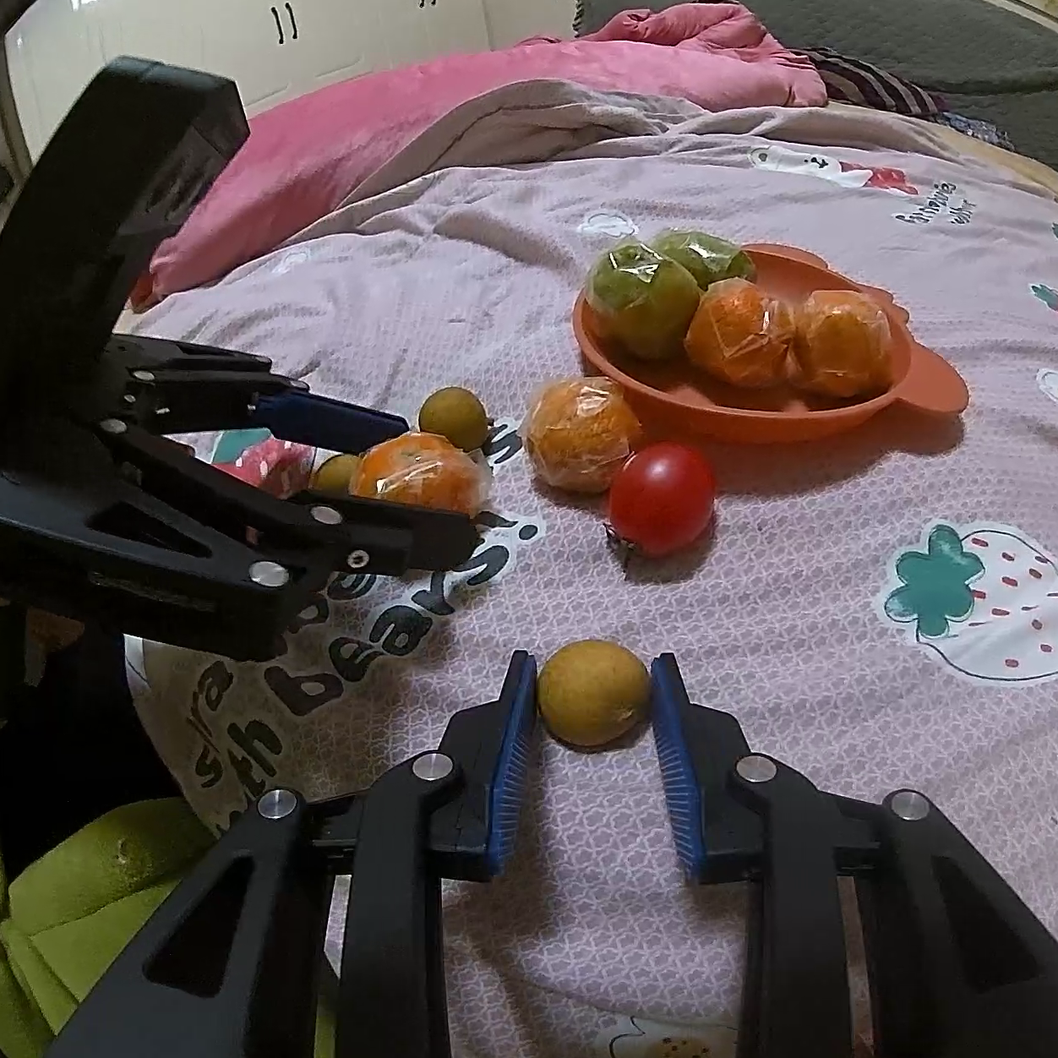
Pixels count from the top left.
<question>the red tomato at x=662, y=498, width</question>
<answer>Edge to edge, the red tomato at x=662, y=498 spans 0.029 metres.</answer>
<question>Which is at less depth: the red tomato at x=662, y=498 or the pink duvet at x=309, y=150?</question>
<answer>Out of the red tomato at x=662, y=498 and the pink duvet at x=309, y=150, closest to the camera is the red tomato.</answer>
